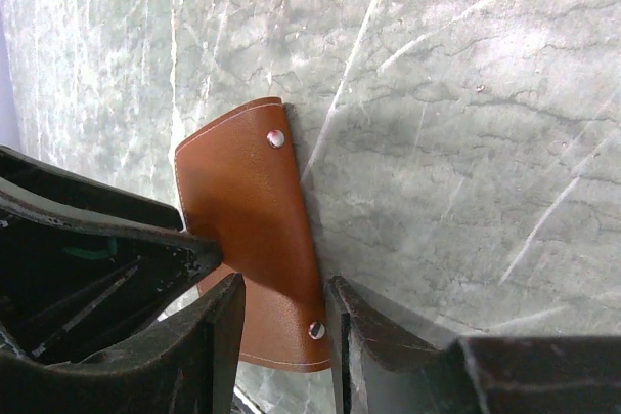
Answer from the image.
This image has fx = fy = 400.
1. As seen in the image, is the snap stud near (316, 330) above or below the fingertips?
Below
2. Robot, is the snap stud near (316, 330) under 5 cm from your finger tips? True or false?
True
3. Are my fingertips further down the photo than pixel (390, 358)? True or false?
False
